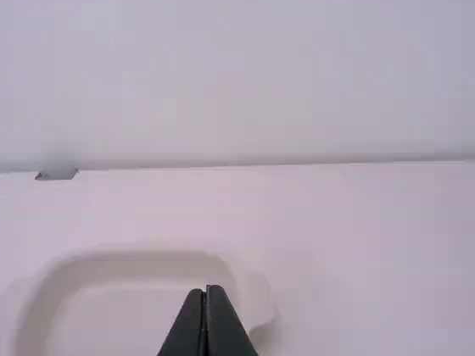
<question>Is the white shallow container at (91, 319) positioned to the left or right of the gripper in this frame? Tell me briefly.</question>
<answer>Easy: left.</answer>
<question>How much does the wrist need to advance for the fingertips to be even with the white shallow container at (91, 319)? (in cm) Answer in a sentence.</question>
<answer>It's 15.7 centimeters.</answer>
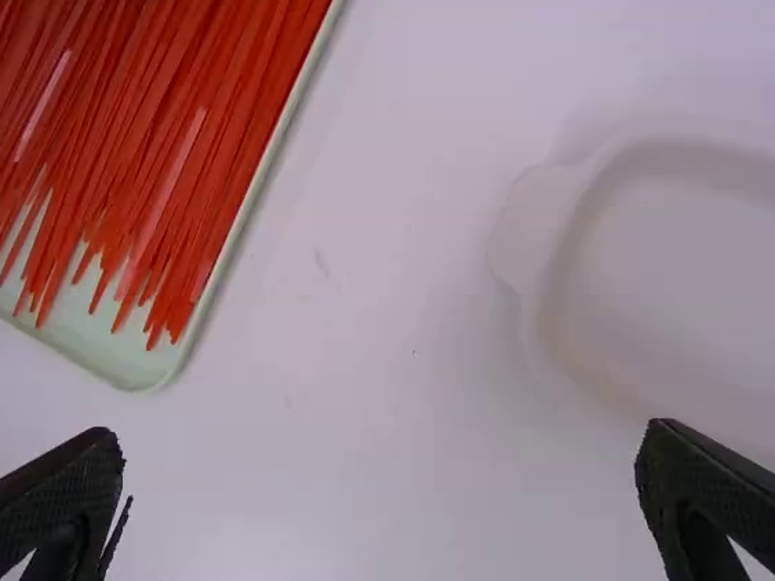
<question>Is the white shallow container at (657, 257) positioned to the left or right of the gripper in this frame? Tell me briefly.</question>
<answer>Easy: right.</answer>
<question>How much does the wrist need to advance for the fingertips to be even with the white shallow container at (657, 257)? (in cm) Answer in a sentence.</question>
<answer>It's 17.6 centimeters.</answer>
